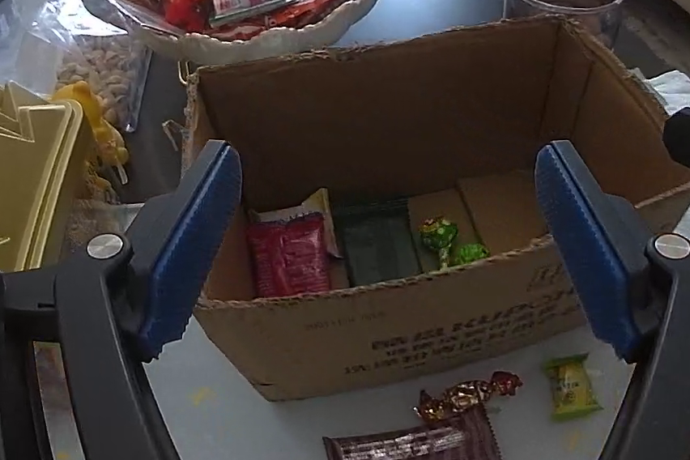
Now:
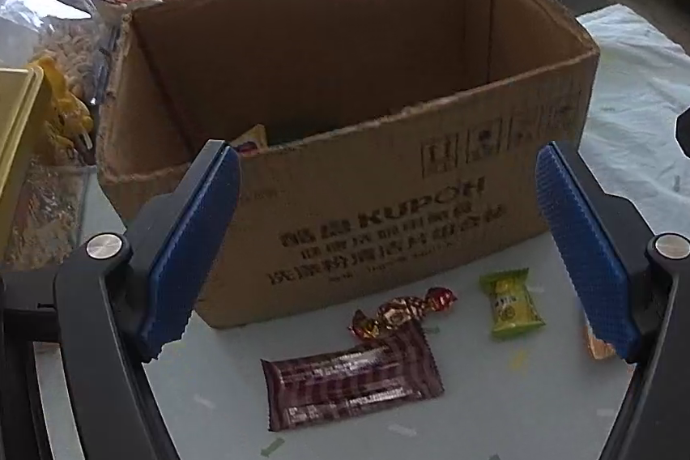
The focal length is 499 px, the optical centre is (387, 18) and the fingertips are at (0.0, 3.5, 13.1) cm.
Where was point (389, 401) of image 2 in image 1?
out of view
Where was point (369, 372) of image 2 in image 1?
[433, 452]
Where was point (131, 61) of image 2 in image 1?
[200, 133]
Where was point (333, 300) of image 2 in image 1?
[396, 378]
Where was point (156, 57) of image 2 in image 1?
[221, 123]
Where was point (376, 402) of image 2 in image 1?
out of view
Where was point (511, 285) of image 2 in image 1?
[574, 371]
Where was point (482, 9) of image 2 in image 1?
[571, 94]
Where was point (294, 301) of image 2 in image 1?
[357, 378]
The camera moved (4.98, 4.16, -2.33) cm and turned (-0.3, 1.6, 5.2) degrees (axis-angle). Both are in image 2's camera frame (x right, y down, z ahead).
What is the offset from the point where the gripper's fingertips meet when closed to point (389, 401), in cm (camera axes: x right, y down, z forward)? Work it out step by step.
Match in image 1: out of view, so can't triangulate
Depth by eye ≈ 20.3 cm
Right of the camera ≈ 0.1 cm
Down from the camera ≈ 19.9 cm
Offset = (right, down, depth) − fingertips = (0.1, 19.9, 20.3) − (0.0, 3.5, 13.1) = (0.1, 16.4, 7.2) cm
Would closing now pinch that exact spot? no
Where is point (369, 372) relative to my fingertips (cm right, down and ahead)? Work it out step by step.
Match in image 1: (433, 452)
Lens distortion: too large to triangulate
Depth by eye ≈ 21.7 cm
Right of the camera ≈ -0.9 cm
Down from the camera ≈ 18.8 cm
Offset = (right, down, depth) − fingertips = (-0.9, 18.8, 21.7) − (0.0, 3.5, 13.1) = (-0.9, 15.3, 8.6) cm
Would closing now pinch that exact spot? no
